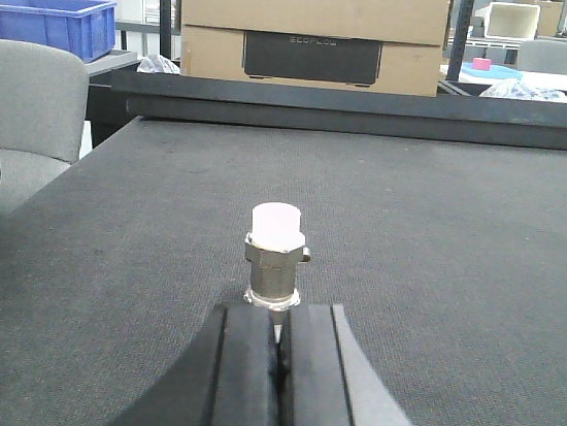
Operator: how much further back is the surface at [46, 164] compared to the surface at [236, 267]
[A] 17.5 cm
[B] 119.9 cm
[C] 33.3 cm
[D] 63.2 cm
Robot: [D] 63.2 cm
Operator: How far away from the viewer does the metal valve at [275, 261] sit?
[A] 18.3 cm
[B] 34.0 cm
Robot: [B] 34.0 cm
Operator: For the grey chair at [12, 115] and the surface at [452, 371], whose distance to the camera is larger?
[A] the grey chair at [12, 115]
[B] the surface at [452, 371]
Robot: [A] the grey chair at [12, 115]
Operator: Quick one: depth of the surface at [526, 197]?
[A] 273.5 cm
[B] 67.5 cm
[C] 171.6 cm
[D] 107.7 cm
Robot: [B] 67.5 cm
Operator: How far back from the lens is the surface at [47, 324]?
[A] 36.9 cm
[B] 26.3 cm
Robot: [A] 36.9 cm
